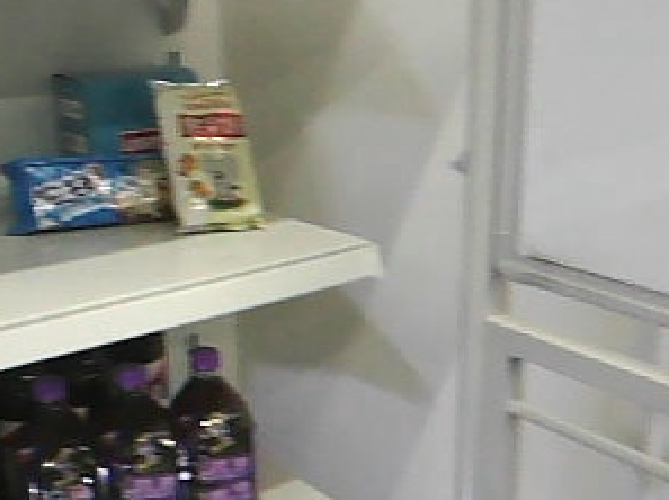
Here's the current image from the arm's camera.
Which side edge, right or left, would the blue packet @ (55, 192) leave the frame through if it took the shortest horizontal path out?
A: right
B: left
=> B
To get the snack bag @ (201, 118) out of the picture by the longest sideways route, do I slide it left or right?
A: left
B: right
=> B
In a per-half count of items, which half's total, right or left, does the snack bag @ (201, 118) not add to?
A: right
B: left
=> A
